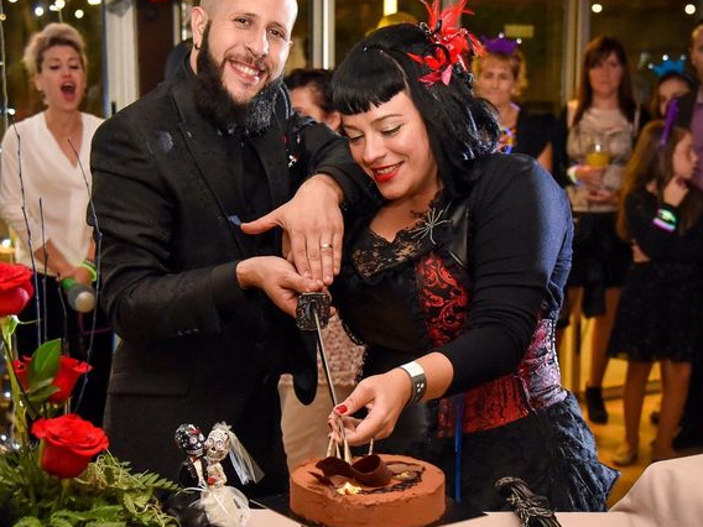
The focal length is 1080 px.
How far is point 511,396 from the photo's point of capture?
1.90 metres

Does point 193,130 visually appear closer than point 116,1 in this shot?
Yes

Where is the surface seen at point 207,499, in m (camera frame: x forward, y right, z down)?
(1.58, -0.21, 0.35)

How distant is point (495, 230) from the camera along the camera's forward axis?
1834 millimetres

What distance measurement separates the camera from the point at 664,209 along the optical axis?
4448mm

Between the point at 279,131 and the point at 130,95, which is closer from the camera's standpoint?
the point at 279,131

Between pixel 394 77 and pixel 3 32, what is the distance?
9.87 ft

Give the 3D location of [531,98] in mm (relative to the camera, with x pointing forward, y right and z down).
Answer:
(5903, 974, -895)

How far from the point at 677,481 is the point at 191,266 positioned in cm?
91

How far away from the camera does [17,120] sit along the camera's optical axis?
4.43 m

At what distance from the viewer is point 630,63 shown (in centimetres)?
616

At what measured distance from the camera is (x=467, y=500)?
188 cm

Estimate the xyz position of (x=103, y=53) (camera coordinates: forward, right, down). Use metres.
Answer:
(4.72, -1.09, -0.92)

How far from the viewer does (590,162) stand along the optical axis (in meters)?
5.03

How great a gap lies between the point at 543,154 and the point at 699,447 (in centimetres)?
150

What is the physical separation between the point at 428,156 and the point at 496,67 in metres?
3.00

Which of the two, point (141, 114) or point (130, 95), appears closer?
point (141, 114)

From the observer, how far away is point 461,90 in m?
1.89

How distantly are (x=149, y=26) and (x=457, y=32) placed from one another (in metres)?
3.06

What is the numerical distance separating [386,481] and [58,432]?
43 cm

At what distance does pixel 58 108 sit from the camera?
4184 millimetres
